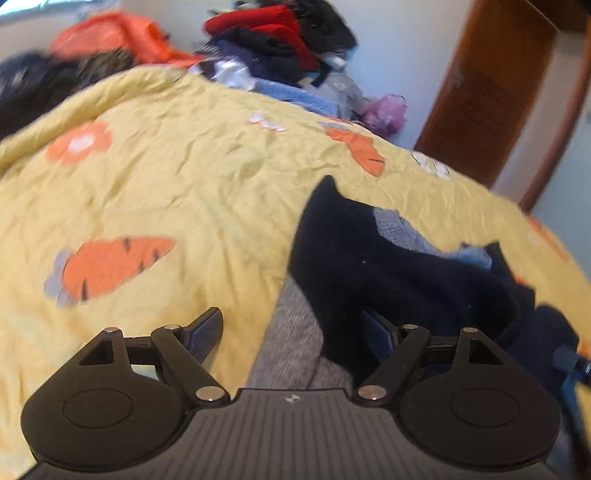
### Straight-line distance, the yellow quilt at (192, 192) to the surface at (379, 16) in inches? Round it.
87 inches

### Straight-line distance, the surface at (96, 92) to the surface at (228, 321) in inches? Round it.
16 inches

### Straight-line distance, the surface at (441, 205) to the surface at (442, 99) in inches? Round it.
78 inches

### Straight-line distance, the surface at (464, 170) to the surface at (260, 149) in inches? Round it.
94 inches

### Say the depth of the yellow quilt at (192, 192). Use inches. Round it.
9 inches

### the surface at (228, 321) further from lens than the surface at (260, 149)
Yes or no?
No

